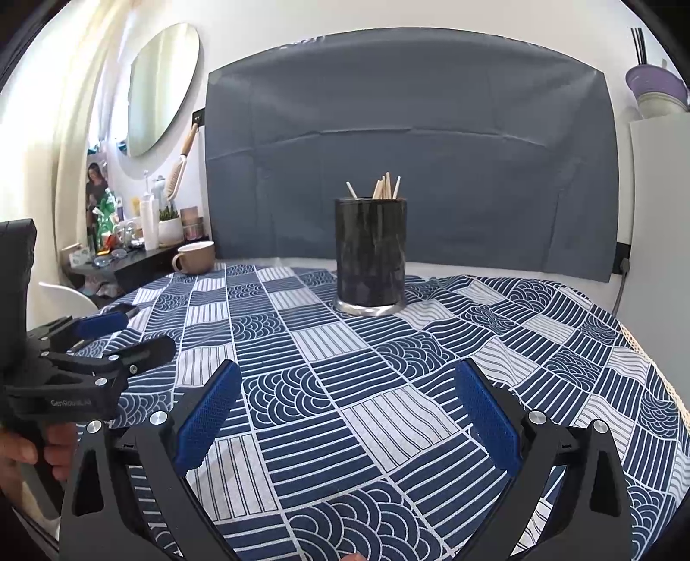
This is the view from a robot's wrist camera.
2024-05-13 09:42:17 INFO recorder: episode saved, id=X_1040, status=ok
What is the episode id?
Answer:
The episode id is X_1040.
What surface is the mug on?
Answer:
A cloth-covered table
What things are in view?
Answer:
Dark cylinder with sticks, mug, mirror, brush, bottles, potted plant, grippers
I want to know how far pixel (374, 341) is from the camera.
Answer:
317 mm
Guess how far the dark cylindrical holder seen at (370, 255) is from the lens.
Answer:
360 mm
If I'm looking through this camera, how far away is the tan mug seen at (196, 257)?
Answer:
570 mm
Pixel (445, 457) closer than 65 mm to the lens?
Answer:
No
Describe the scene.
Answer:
A dark cylindrical holder with thin wooden sticks stands on a table covered in a patterned cloth, with a grey sheet hung on the wall behind it. A mug, bottles and a round-edged mirror are on the left near a curtain. Black gripper jaws with blue pads reach in from the front, and a second gripper is held by a hand at the left.
